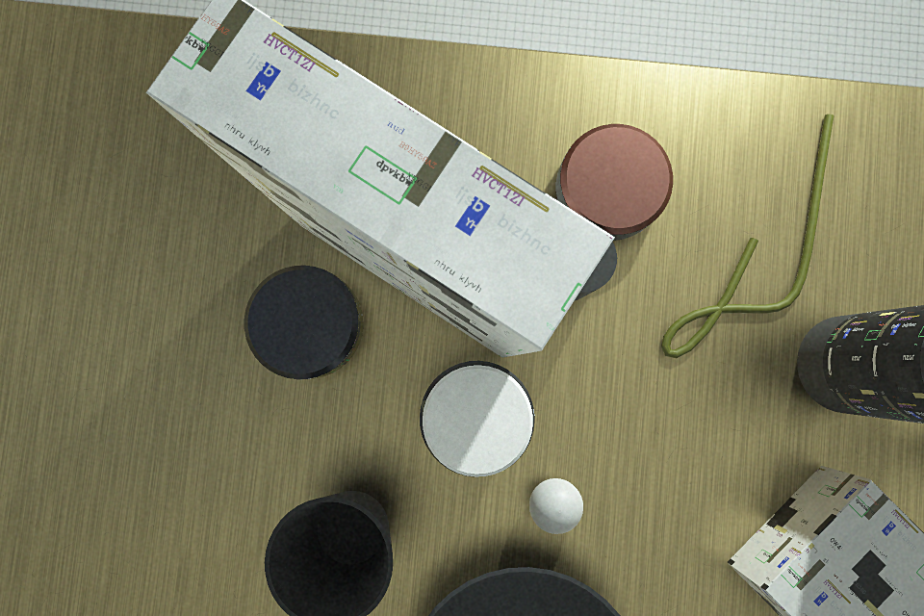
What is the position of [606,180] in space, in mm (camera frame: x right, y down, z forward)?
(108, -95, 532)

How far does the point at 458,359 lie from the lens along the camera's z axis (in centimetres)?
55.7

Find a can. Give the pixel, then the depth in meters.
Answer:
(303,322), 0.524 meters

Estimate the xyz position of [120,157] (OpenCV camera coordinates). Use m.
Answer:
(-0.273, -0.121, 0.570)

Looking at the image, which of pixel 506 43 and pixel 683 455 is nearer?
pixel 683 455

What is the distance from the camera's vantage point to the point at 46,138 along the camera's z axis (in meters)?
0.571

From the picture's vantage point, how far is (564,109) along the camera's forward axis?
1.879ft

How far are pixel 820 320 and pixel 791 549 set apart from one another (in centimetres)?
17.9

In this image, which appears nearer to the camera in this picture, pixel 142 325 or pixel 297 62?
pixel 297 62

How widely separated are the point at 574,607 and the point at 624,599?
43 mm

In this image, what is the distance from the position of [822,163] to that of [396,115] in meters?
0.418

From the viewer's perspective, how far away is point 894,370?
1.413ft

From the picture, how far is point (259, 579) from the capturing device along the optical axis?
544 millimetres

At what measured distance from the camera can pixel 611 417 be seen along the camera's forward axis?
55.3 centimetres

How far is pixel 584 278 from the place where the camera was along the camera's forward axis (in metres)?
0.280

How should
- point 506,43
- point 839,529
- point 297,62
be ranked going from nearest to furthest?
point 297,62
point 839,529
point 506,43

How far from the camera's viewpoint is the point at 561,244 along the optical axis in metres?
0.281

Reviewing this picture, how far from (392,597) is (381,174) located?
37.7cm
